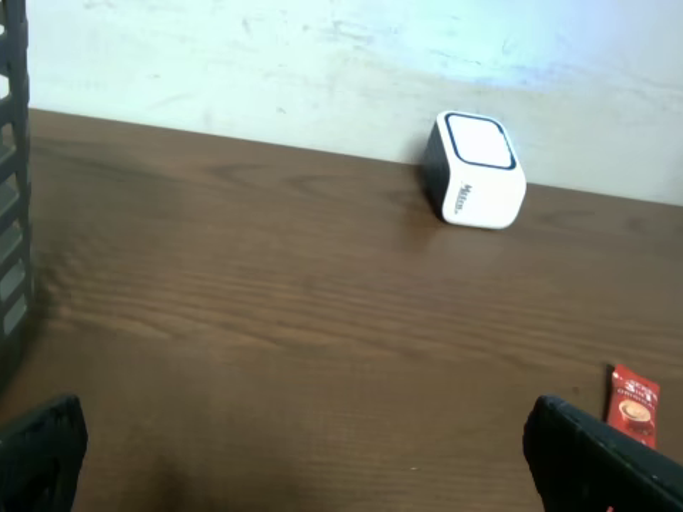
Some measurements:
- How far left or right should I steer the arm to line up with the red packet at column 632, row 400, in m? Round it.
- My estimate is 0.24 m right.
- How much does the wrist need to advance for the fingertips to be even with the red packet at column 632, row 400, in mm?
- 181 mm ahead.
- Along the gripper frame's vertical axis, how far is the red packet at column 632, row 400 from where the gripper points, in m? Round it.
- Move 0.17 m down.
